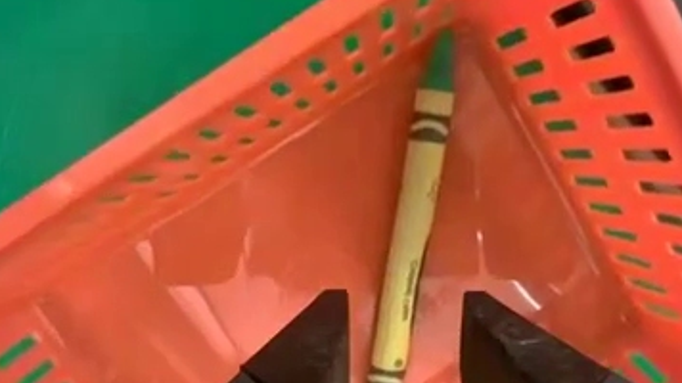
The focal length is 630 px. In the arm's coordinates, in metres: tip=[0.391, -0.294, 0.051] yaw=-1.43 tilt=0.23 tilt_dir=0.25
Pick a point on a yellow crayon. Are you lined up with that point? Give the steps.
Yellow crayon: at (405, 249)
Where the gripper would land: (405, 280)
Offset right in the picture ~ 0.000 m
Offset up in the picture ~ 0.007 m
Picture right, in the arm's axes = (cos(yaw), sin(yaw)) = (cos(-1.43), sin(-1.43)) = (0.140, -0.990)
Picture up, in the arm's axes = (-sin(yaw), cos(yaw)) = (0.990, 0.140)
Move = offset right * picture right + offset up * picture up = 0.000 * (0.140, -0.990) + 0.007 * (0.990, 0.140) = (0.007, 0.001) m
Target = tip + move = (0.391, -0.294) + (0.007, 0.001) = (0.398, -0.293) m
Length of the move = sqrt(0.007**2 + 0.001**2) = 0.007 m
Lined up (within 0.02 m)? 0.007 < 0.02, so yes
